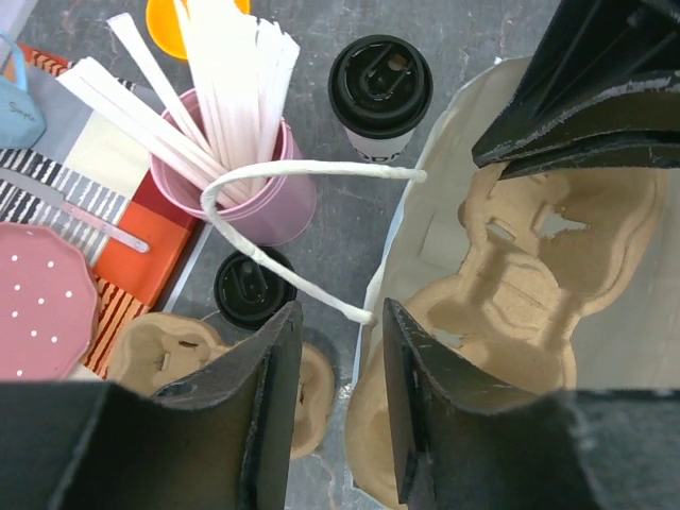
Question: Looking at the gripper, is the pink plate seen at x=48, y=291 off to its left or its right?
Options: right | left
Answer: left

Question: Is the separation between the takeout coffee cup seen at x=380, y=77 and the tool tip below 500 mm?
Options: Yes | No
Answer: Yes

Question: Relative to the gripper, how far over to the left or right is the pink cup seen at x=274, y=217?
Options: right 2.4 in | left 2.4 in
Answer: left 2.4 in

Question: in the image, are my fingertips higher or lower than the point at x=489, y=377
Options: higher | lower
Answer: higher

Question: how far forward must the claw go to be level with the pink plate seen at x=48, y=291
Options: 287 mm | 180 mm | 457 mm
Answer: 180 mm

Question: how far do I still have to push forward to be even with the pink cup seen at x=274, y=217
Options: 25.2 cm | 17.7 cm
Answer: 17.7 cm

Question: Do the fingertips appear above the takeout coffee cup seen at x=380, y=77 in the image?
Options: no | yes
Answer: no

